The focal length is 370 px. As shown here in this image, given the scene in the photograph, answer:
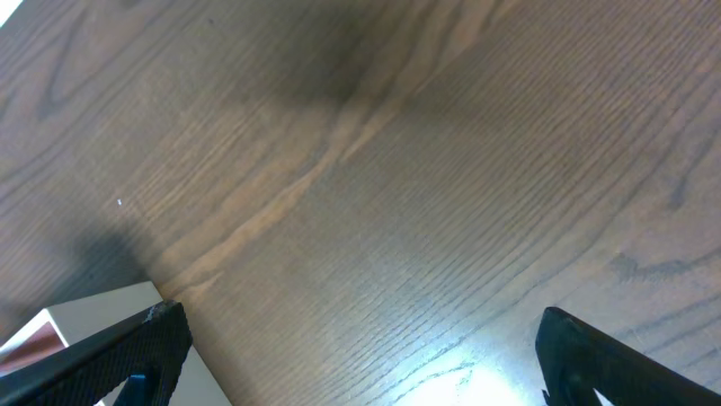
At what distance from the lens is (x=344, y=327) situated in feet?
0.953

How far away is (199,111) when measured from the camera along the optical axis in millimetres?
323

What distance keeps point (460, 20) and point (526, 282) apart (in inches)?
7.94

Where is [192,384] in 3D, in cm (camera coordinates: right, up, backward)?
(-13.2, -14.6, -28.9)

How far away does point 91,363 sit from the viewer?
0.066 metres

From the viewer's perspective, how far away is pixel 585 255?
0.256 m

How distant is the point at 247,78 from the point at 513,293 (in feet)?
0.903

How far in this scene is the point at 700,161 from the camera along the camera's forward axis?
243 mm

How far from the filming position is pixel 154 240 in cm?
32.9

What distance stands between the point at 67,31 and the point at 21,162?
0.139 m

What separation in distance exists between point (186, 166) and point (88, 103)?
12.7cm

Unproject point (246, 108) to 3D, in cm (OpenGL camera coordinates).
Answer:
(-9.5, 7.9, -31.3)

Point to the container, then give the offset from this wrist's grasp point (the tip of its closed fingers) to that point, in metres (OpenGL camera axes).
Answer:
(83, 310), offset (-0.194, -0.043, -0.163)

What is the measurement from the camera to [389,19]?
0.289 metres

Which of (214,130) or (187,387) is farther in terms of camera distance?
(214,130)

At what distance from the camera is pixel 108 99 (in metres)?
0.343

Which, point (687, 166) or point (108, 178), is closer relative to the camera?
point (687, 166)

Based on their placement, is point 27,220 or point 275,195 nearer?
point 275,195
